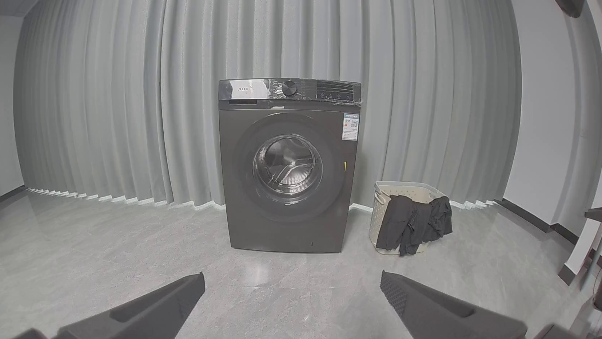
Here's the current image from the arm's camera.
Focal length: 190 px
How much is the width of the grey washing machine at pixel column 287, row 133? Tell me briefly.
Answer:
Somewhere near 58.4cm.
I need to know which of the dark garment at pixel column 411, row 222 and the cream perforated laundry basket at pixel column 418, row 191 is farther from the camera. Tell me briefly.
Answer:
That's the cream perforated laundry basket.
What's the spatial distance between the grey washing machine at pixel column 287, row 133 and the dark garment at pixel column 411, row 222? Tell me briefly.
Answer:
The distance is about 69.7cm.
